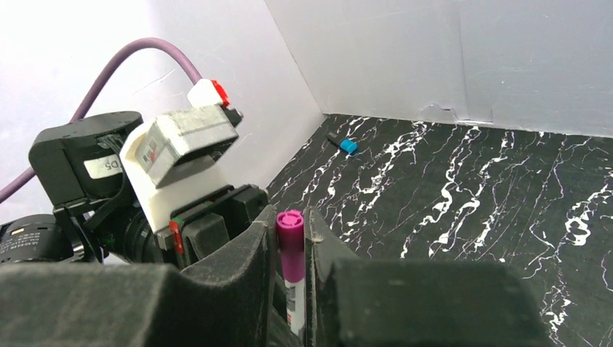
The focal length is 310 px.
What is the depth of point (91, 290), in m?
0.032
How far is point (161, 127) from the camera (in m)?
0.147
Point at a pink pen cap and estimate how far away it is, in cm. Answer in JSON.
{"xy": [290, 220], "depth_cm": 13.6}
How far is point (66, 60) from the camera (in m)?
0.485
